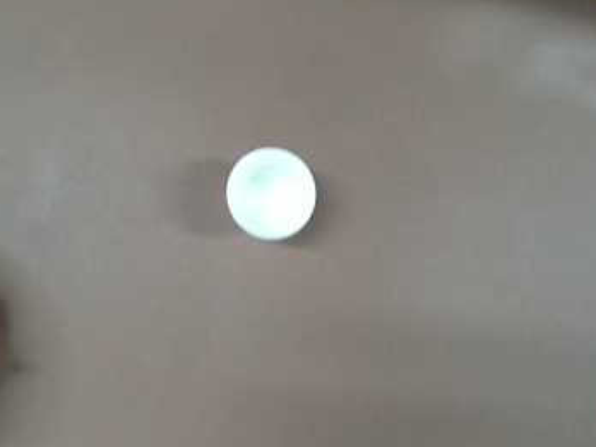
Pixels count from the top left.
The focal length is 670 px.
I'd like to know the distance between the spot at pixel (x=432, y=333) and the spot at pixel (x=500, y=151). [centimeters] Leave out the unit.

19.5

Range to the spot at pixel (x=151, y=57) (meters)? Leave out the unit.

0.652

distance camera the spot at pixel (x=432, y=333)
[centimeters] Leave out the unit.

67.2

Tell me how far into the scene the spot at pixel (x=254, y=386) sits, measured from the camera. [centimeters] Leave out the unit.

64.8

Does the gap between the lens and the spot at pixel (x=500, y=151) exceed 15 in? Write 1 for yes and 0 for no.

1

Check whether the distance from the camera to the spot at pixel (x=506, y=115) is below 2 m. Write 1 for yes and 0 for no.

1

